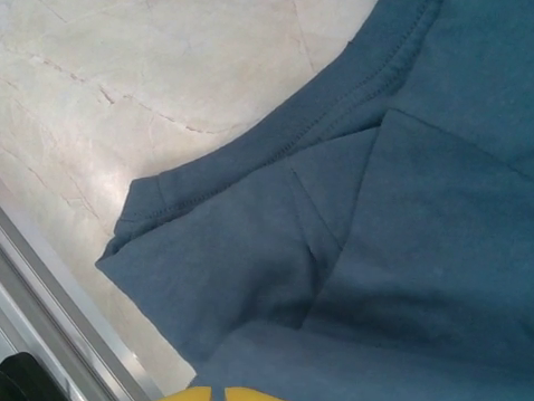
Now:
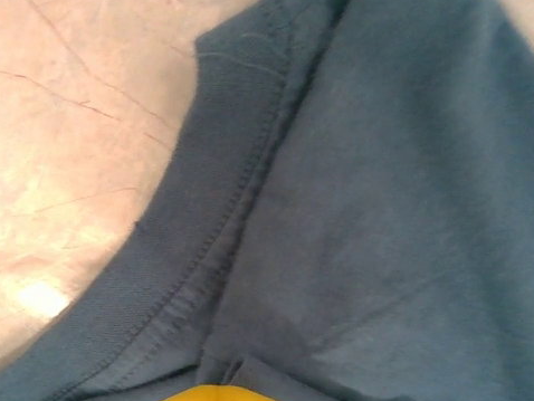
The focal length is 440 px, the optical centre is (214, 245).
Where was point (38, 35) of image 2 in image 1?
out of view
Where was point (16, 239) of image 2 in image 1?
out of view
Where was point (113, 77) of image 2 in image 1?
out of view
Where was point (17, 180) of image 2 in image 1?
out of view
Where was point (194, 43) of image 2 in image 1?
out of view
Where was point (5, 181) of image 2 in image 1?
out of view
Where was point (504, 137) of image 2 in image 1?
out of view
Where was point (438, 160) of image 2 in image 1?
out of view
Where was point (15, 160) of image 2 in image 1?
out of view
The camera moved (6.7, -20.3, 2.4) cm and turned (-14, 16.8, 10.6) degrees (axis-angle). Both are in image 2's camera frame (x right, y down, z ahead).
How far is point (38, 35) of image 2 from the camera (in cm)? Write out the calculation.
Same point in image 1: out of view, so can't triangulate
Estimated depth: about 10.0 cm
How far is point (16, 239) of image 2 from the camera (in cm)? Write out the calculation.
Same point in image 1: out of view, so can't triangulate
Estimated depth: about 11.5 cm
